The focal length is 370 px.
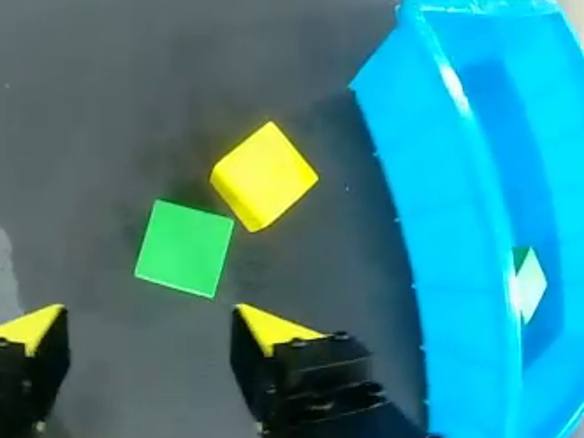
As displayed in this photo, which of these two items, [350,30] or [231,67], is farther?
[350,30]

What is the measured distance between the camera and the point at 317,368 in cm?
8.1

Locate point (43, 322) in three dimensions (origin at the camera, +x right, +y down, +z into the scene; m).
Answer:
(-0.064, 0.030, 0.081)

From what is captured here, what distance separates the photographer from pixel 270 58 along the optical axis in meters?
0.175

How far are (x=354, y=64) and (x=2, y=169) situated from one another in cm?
18.8

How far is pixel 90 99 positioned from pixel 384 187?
149mm

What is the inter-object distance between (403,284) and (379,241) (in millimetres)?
26

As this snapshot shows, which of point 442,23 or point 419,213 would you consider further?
point 419,213

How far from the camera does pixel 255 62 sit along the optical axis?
0.173 meters

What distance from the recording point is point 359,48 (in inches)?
7.60

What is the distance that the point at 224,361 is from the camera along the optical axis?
15.3 cm

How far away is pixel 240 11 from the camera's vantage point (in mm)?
174

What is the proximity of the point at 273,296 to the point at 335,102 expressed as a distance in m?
0.098

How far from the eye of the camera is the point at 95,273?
14.1cm

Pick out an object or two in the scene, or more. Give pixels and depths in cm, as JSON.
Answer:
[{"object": "yellow cube", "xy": [261, 173], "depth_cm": 13.5}, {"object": "green cube", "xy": [187, 248], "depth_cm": 12.4}]

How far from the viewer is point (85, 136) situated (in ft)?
0.474

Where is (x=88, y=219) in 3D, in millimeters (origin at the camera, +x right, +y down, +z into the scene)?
(-86, 1, 142)
